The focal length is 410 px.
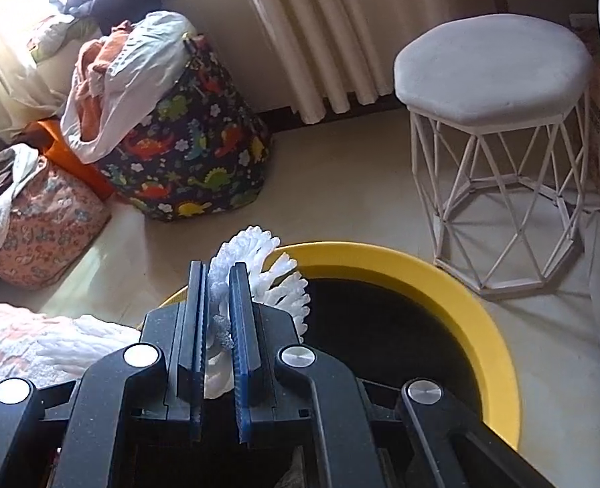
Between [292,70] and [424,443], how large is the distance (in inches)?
45.34

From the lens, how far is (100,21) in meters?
1.18

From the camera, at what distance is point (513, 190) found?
92.4cm

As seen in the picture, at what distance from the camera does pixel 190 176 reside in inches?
44.39

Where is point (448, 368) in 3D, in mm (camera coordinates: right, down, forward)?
(100, 84, 252)

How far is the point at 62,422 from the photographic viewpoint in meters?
0.06

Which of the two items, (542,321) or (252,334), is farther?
(542,321)

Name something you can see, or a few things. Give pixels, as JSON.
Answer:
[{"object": "white foam net sleeve", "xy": [260, 277]}, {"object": "white stool", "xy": [495, 143]}]

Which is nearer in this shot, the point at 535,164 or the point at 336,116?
the point at 535,164

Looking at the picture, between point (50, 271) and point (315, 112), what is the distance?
3.561ft

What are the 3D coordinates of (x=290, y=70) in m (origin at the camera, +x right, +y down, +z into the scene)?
(-0.015, -0.485, 1.093)

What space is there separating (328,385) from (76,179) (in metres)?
1.64

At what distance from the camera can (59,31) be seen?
1276 mm

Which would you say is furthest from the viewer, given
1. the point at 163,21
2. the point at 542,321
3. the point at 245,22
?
the point at 245,22

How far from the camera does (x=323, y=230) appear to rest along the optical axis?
108.6cm

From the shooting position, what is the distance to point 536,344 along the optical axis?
679 mm

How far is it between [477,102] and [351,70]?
27.15 inches

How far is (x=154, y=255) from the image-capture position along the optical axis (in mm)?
1250
